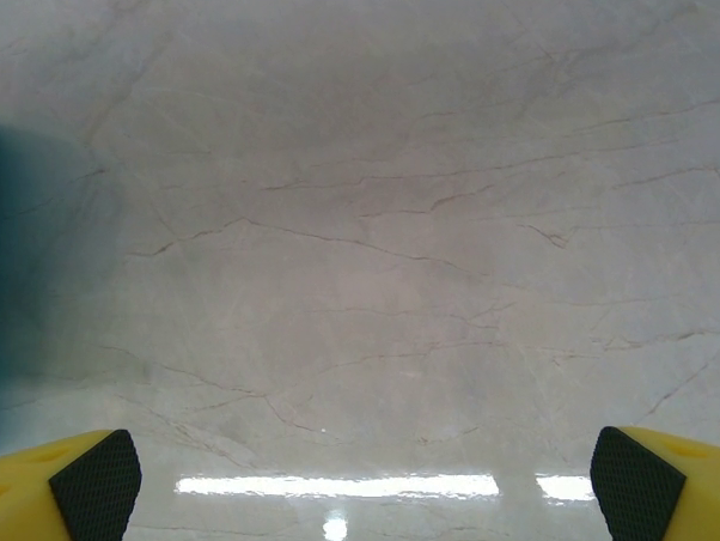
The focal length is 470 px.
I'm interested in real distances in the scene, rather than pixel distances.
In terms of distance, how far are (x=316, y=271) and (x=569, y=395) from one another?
0.12 meters

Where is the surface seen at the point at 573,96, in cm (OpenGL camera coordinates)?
(9.0, 7.3, -19.7)

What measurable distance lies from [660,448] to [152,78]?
255mm

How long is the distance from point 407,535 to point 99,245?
210 millimetres

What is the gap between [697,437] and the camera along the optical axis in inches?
7.47

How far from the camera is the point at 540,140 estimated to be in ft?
0.66

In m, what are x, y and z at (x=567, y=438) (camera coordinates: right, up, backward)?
(0.089, -0.072, -0.200)

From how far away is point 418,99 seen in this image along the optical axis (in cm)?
21.0

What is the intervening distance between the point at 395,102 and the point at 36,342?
0.23 m

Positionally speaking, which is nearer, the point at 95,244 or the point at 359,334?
the point at 359,334

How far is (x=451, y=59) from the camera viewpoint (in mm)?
207

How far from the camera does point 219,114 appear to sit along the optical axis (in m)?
0.23

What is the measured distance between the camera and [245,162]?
227 mm

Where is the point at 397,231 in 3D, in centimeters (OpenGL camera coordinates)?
(1.7, 1.8, -21.3)

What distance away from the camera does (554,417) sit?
0.658 ft

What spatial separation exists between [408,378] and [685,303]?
0.12 m

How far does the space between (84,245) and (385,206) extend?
0.16 m

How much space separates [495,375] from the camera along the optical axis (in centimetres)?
20.5

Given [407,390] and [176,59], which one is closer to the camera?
[407,390]

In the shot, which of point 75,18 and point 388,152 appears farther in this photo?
point 75,18

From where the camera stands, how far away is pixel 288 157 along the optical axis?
0.22 m
